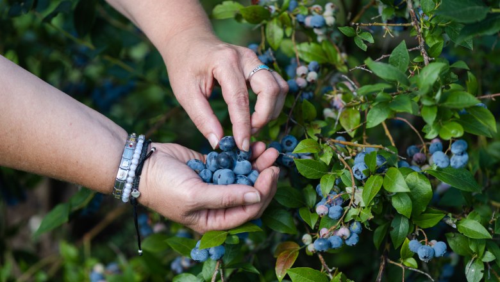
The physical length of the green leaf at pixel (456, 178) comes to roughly 5 centimetres.
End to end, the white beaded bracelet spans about 6 centimetres.
